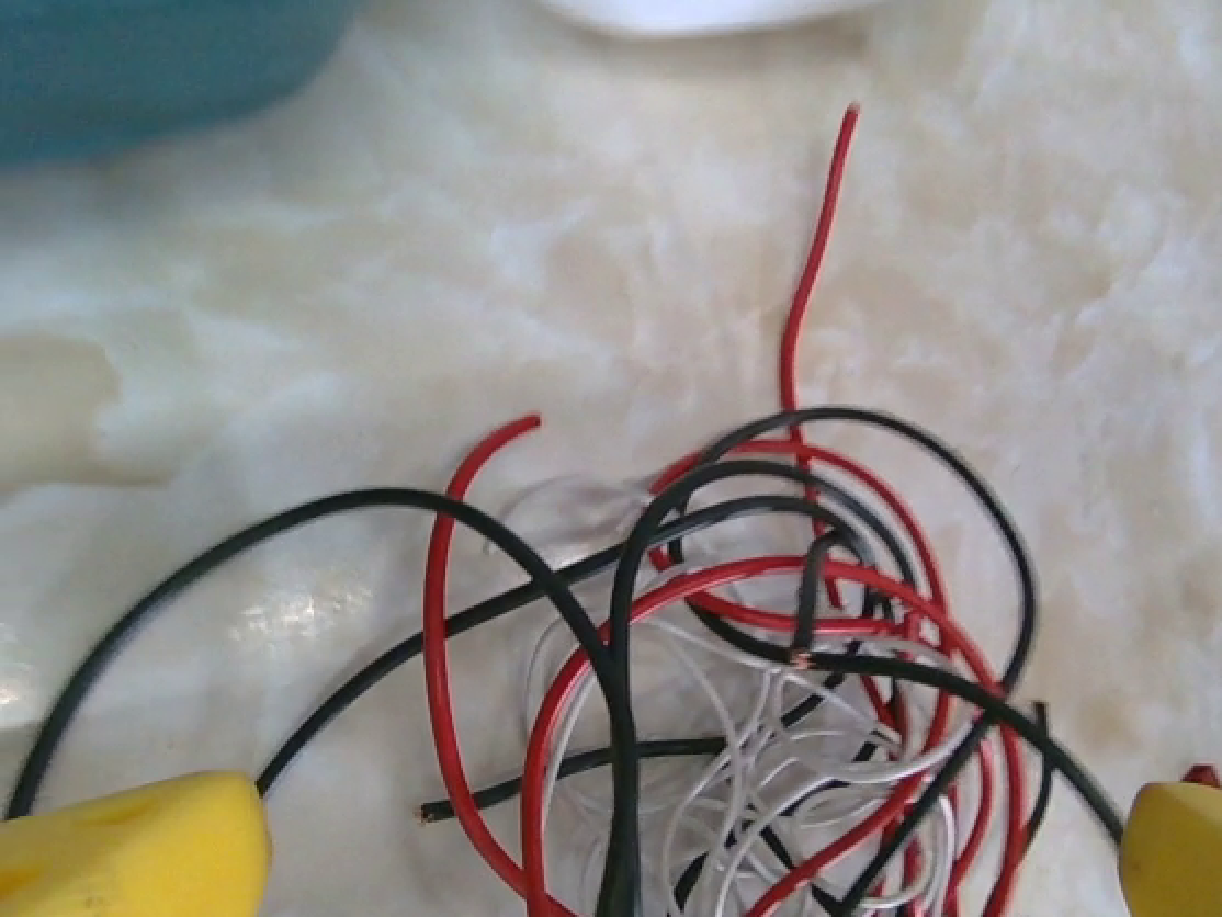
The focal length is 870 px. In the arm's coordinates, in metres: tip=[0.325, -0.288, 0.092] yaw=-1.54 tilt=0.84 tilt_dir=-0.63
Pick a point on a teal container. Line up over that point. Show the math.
Teal container: pixel (154, 51)
Where the gripper would land: (588, 793)
Error right in the picture ≈ -0.057 m
Error up in the picture ≈ 0.088 m
Picture right, in the arm's axes = (cos(yaw), sin(yaw)) = (cos(-1.54), sin(-1.54)) = (0.031, -1.000)
Picture up, in the arm's axes = (-sin(yaw), cos(yaw)) = (1.000, 0.031)
Move = error right × picture right + error up × picture up = -0.057 × (0.031, -1.000) + 0.088 × (1.000, 0.031) = (0.086, 0.060) m
New position = tip + move = (0.325, -0.288) + (0.086, 0.060) = (0.411, -0.228) m
Length of the move = √(0.086² + 0.060²) = 0.105 m
Lined up to begin with (within 0.02 m)? 0.105 ≥ 0.02, so no
